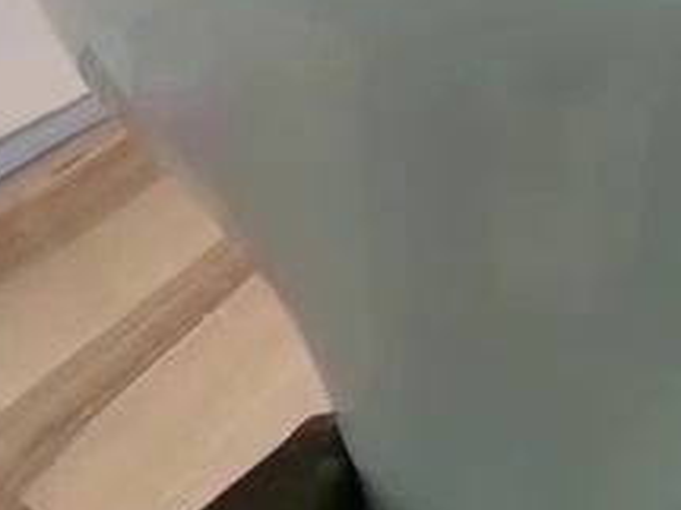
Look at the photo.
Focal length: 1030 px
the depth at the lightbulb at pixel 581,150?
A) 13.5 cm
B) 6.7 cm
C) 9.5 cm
B
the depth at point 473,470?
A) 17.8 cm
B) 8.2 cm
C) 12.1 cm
B
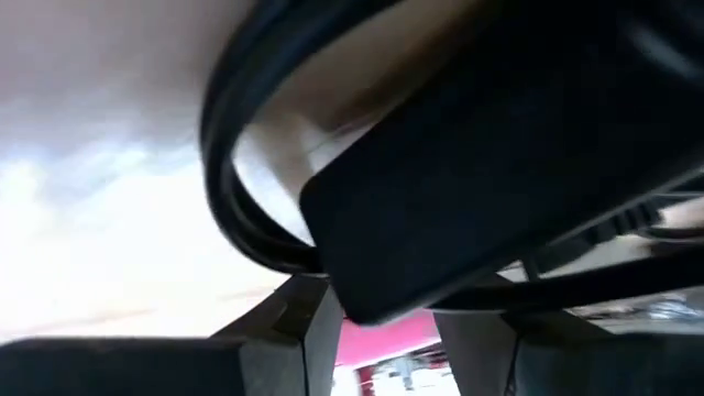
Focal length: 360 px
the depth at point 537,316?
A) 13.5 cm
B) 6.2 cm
B
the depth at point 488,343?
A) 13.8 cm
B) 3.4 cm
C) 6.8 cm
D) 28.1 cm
C
